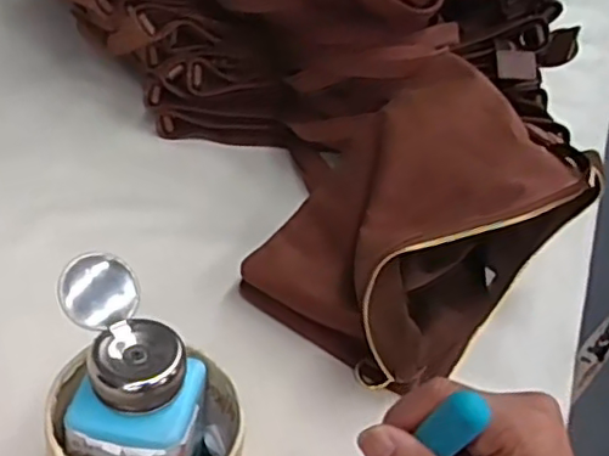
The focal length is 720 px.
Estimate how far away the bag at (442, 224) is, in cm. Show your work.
Edge pixels: (509, 98), (307, 339)
Actual size ~ 21.2 cm
Size in the image = sqrt((509 - 307)**2 + (339 - 98)**2) = 314 px
Distance from the camera = focal length * actual size / size in the image = 720 * 21.2 / 314 = 48.6 cm
